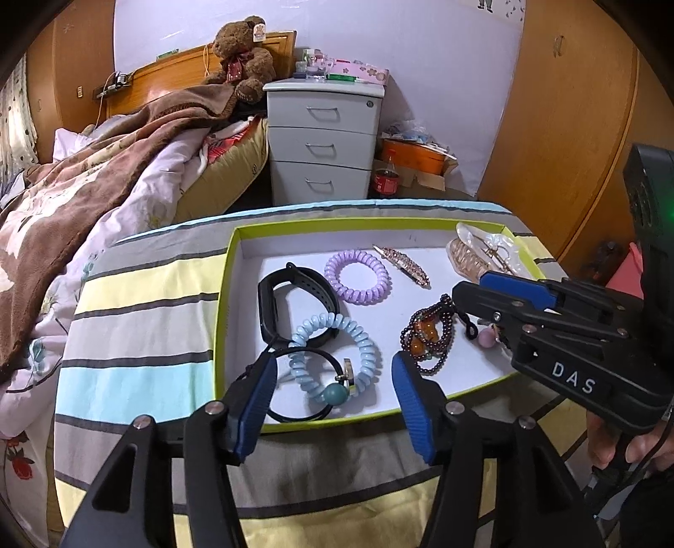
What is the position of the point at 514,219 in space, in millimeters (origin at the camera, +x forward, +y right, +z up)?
(318, 278, 108)

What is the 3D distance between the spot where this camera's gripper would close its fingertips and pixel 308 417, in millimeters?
40

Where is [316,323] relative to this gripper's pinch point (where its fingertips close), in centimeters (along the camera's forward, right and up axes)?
(2.1, -0.9, 1.5)

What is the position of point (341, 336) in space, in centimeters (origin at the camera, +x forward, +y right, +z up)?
(17.4, 0.6, -3.1)

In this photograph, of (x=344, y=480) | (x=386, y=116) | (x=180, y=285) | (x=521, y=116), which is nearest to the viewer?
(x=344, y=480)

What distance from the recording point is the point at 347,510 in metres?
0.104

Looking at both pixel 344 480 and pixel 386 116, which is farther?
pixel 386 116

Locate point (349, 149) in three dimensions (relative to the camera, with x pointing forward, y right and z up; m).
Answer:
(0.810, 0.058, 0.489)

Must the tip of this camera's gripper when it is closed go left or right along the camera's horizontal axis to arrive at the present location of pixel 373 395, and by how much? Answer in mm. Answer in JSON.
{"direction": "right", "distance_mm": 25}

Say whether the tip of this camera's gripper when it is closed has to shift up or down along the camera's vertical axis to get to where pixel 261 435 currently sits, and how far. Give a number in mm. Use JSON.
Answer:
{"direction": "down", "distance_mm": 49}

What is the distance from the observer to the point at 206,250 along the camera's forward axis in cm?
22.1

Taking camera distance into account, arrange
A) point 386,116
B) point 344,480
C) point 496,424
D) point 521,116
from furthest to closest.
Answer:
point 386,116 > point 521,116 > point 344,480 > point 496,424

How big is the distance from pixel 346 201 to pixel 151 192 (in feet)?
1.338

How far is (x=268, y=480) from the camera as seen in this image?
113 millimetres

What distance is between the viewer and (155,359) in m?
0.150

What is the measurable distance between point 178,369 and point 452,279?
0.234 metres

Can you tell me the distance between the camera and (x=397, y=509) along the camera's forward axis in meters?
0.105

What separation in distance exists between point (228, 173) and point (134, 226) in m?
0.408

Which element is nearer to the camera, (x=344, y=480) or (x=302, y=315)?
(x=344, y=480)

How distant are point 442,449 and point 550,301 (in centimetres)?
12.4

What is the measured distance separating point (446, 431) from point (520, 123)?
1.245 meters

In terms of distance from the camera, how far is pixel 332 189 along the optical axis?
37.28 inches

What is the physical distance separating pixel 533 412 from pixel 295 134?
953 millimetres

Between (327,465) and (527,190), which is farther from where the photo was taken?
(527,190)

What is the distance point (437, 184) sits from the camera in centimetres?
100.7

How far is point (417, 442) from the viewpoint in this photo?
0.074 metres

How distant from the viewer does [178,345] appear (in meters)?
0.160
